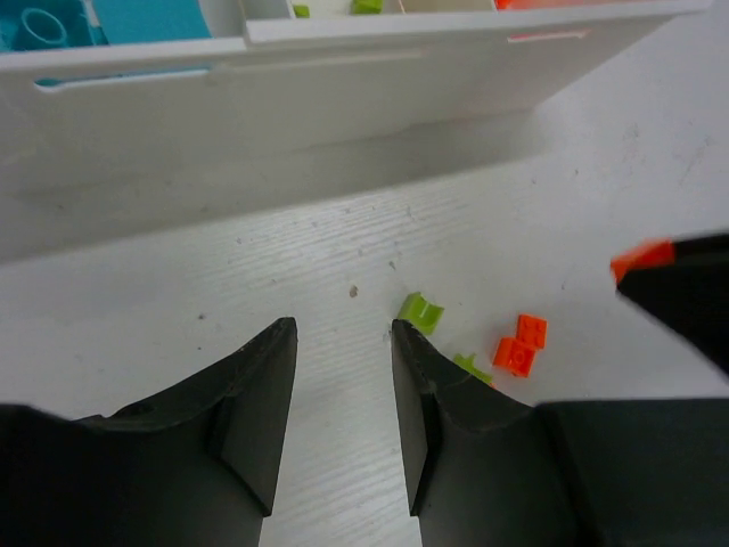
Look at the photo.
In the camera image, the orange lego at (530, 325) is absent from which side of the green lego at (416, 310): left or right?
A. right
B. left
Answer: B
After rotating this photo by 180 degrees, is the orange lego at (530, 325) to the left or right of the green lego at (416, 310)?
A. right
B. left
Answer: B
